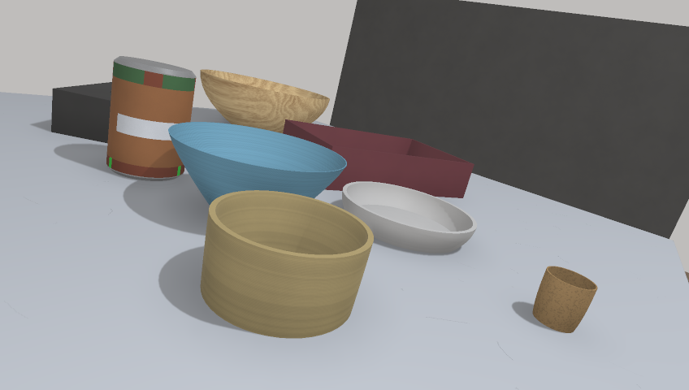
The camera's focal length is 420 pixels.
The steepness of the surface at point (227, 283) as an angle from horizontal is 88°.
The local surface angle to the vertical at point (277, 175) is 25°.
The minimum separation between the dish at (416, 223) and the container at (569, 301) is 9 cm.
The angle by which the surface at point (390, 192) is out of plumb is 15°.
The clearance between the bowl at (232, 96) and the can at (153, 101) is 22 cm.
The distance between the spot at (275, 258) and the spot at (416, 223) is 29 cm.
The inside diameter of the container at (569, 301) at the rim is 3 cm.
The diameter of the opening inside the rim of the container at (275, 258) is 10 cm.
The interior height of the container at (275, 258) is 4 cm.
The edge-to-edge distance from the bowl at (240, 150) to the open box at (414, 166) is 7 cm.
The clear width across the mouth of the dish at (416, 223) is 14 cm.
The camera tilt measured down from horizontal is 16°.
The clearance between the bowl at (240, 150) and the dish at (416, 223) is 3 cm.
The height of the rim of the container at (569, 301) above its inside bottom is 4 cm.
